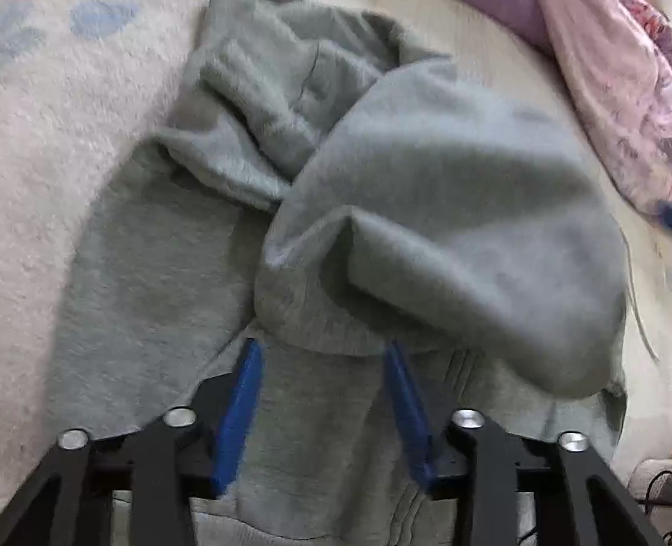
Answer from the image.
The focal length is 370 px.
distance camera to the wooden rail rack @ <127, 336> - Not in frame
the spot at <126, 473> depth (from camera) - 62 mm
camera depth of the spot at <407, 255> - 151 mm
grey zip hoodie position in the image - <179, 254>
